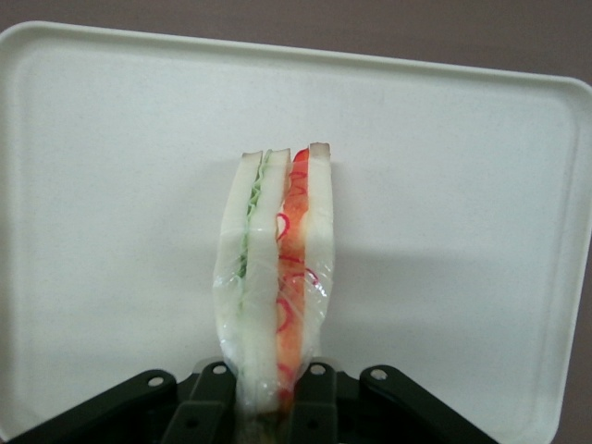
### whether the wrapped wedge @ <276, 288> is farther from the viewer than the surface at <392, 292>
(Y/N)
N.

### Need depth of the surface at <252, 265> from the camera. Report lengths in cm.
12.6cm.

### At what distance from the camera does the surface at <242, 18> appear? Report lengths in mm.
217mm.

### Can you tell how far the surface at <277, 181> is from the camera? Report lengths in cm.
15.4cm.

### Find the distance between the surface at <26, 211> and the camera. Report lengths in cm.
22.0cm.

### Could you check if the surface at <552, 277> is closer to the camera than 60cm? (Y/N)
Y.

